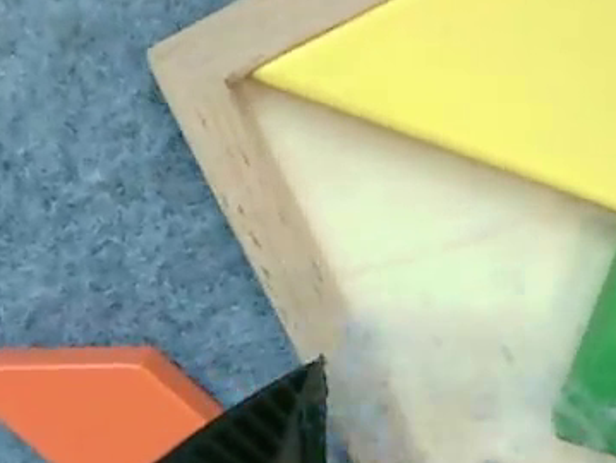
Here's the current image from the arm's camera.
the orange parallelogram seen at <112, 412> distance from lens ... 13.1 centimetres
Euclidean distance pixel <608, 76> to the orange parallelogram seen at <112, 412> ... 9.4 centimetres
pixel <386, 90> z-depth ... 11.4 centimetres
direct distance pixel <386, 90>–pixel <62, 210> ... 5.9 centimetres
distance from camera to pixel <134, 326> ... 13.7 centimetres
pixel <608, 76> distance to camera ... 10.8 centimetres
pixel <62, 210> to pixel <340, 59> depth separation ... 2.1 centimetres
